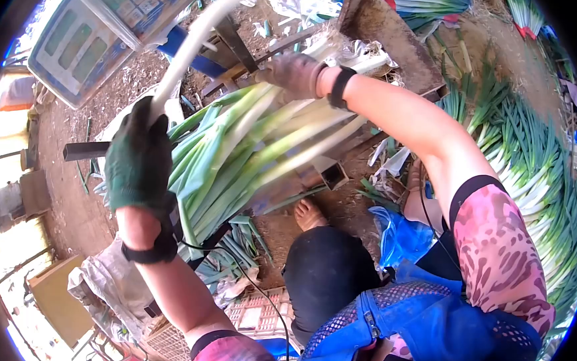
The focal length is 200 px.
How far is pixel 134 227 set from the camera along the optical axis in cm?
15.9

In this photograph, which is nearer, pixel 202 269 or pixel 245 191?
pixel 245 191

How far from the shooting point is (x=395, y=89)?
224 mm

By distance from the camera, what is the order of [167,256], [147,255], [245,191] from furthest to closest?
1. [245,191]
2. [167,256]
3. [147,255]

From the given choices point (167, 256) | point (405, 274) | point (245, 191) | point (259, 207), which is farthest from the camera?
point (259, 207)

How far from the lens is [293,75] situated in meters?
0.312

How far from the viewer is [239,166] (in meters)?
0.427

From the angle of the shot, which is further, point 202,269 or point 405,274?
point 202,269

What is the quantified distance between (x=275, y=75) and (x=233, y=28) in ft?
0.369

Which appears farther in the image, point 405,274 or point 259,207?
point 259,207

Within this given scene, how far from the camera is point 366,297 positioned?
240 millimetres

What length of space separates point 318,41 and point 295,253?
0.416m

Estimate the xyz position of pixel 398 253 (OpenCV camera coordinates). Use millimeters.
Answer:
(466, 301, 730)

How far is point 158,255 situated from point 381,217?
0.723m

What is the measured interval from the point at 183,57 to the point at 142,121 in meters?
0.077

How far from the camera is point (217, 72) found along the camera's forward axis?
0.491 metres

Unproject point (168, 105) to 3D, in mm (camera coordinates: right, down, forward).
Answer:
(-445, -284, 629)

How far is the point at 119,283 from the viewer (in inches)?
20.84

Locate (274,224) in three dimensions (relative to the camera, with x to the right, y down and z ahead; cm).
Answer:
(-5.4, 16.4, 75.4)

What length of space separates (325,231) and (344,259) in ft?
0.192

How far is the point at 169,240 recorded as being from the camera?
20.1 cm

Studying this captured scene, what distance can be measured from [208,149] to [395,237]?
72.2 cm

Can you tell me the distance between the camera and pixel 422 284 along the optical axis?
21.8cm
